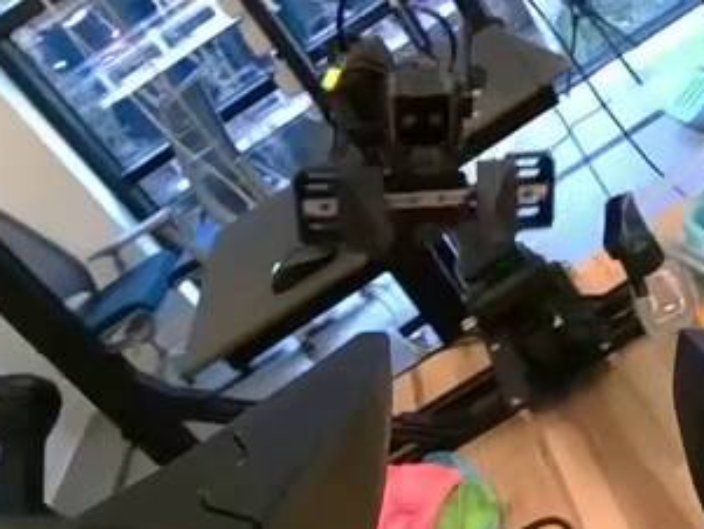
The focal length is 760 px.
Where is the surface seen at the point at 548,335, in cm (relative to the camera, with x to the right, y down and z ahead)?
(20.5, 7.4, 77.1)

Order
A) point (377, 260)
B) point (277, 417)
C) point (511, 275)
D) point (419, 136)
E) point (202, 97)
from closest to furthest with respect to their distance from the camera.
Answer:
1. point (277, 417)
2. point (419, 136)
3. point (511, 275)
4. point (377, 260)
5. point (202, 97)

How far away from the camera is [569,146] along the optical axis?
323.6 centimetres

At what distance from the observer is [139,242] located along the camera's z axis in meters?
3.648

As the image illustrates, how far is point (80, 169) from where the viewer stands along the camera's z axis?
3.723 metres

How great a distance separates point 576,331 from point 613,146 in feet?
7.939

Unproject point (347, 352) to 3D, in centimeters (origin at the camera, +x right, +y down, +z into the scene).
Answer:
(0.0, 1.1, 9.7)

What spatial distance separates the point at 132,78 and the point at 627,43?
7.716 ft

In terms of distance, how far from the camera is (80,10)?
138.99 inches

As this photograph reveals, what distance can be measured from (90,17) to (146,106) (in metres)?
0.447

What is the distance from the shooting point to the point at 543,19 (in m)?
3.472

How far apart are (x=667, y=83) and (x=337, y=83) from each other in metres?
2.861

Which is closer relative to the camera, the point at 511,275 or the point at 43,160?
the point at 511,275

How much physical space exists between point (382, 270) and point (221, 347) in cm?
28.5

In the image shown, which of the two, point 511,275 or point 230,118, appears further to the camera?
point 230,118

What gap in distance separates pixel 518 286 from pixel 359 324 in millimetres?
2456

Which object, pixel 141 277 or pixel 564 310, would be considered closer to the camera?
pixel 564 310

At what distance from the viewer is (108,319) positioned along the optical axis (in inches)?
131.57

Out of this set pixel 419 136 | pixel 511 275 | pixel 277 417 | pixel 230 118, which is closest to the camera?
pixel 277 417

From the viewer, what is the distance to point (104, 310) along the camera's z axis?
339.9cm

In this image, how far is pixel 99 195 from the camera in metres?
3.758

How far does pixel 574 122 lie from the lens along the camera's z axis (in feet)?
11.023

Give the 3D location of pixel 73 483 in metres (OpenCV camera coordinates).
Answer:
(-1.146, 0.914, 3.441)
